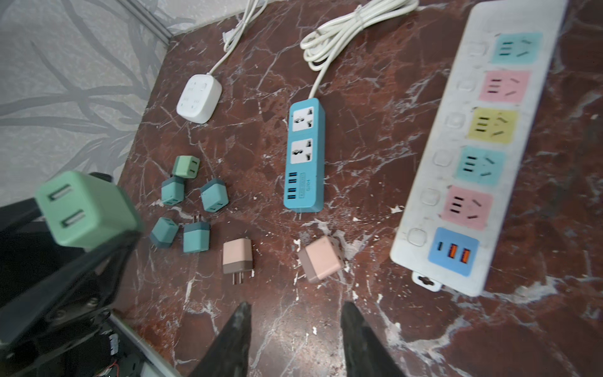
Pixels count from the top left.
Q: With only the camera's flash as light, would the mint-green plastic cube plug at 86,208 receive less flash light than the long white power strip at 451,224?
A: No
Q: Answer false or true: in the wrist camera view, the gripper is to the right of the long white power strip.
A: False
Q: When the mint-green plastic cube plug at 86,208 and the long white power strip are slid together sideways, which edge of the long white power strip makes contact, left or right?
A: Left
Q: Which way, left or right in the image, would the mint-green plastic cube plug at 86,208 be shoved if the beige-pink cube plug at 321,258 were pushed straight into it?
A: Left
